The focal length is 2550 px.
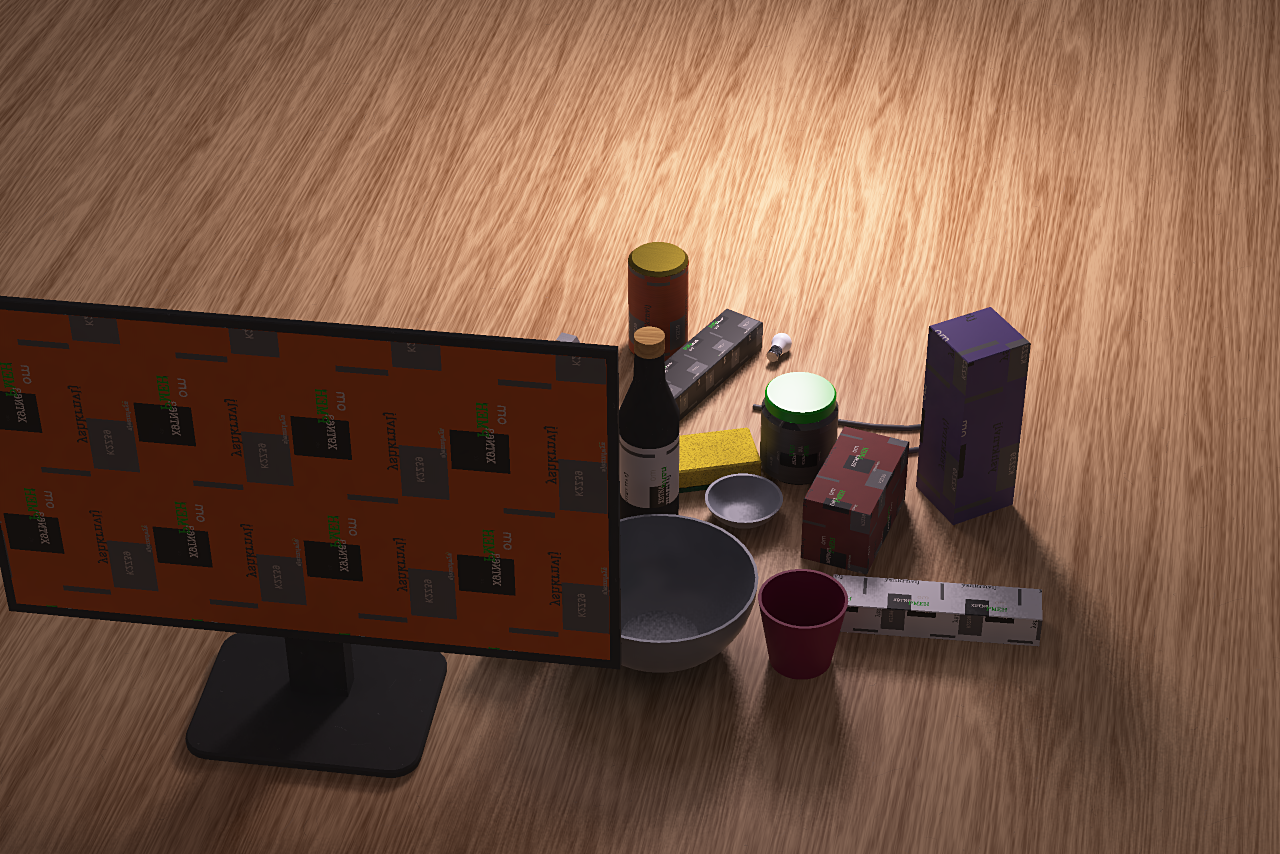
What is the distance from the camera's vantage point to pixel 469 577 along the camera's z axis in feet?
7.418

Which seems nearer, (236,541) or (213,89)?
(236,541)

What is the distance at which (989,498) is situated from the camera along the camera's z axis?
260.2 centimetres

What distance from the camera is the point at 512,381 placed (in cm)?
212.2

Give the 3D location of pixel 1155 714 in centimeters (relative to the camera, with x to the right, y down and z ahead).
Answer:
(48.1, 26.8, 238.0)

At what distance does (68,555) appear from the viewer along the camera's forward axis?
7.593 ft

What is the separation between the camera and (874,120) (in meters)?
3.237

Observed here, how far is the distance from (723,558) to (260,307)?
72.2cm

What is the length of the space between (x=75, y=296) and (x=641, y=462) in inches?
30.97

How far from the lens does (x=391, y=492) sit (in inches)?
87.17

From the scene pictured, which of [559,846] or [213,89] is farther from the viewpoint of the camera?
[213,89]

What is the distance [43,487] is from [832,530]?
765 mm

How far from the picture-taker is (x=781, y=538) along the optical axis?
8.477ft

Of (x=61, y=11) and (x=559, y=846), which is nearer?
(x=559, y=846)

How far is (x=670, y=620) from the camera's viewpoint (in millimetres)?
2480

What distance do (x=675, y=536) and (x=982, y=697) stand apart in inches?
13.26

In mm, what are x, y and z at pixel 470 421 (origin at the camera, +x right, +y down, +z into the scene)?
(-143, -5, 2154)
